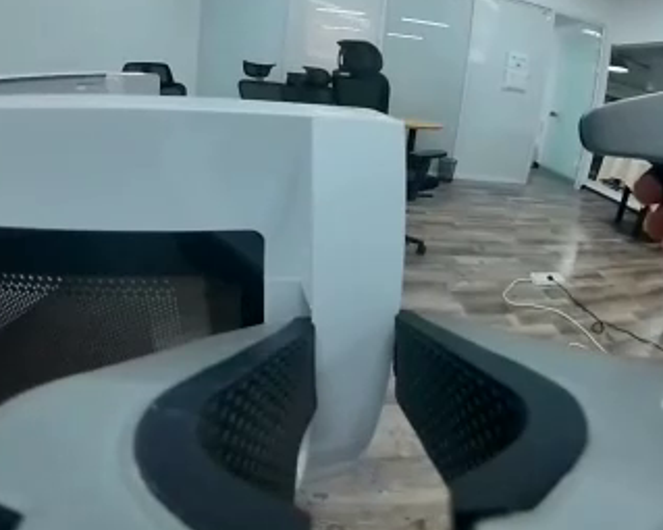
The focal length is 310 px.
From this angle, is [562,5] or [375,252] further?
[562,5]

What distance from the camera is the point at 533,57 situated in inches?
111.89

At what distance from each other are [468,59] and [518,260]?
248.8 centimetres

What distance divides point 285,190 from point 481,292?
1874mm

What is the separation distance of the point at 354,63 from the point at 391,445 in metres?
1.576

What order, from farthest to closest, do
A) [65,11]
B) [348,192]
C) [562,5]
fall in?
[562,5]
[65,11]
[348,192]

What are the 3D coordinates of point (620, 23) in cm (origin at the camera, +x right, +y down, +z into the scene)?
(404.2, -295.1, 245.0)

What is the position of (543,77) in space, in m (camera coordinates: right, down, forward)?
(2.716, -2.186, 2.977)

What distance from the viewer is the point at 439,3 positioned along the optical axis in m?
2.564

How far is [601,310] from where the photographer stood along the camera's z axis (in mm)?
1584

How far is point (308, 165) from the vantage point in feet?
0.303

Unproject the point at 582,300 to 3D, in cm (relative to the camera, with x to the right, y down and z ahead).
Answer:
(152.0, 30.6, 167.4)

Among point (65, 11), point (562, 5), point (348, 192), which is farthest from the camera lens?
point (562, 5)

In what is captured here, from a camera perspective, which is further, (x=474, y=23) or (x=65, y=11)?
(x=474, y=23)

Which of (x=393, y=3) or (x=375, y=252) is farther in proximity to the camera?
(x=393, y=3)

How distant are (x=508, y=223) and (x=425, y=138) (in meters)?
1.481

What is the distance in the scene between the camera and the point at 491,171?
11.820ft

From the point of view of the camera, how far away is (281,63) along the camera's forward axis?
298.7cm

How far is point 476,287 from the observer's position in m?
1.778

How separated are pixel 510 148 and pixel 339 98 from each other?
3.010m

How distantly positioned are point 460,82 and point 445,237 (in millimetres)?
2147

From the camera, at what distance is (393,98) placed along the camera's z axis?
10.395 feet

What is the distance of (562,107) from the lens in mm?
3563
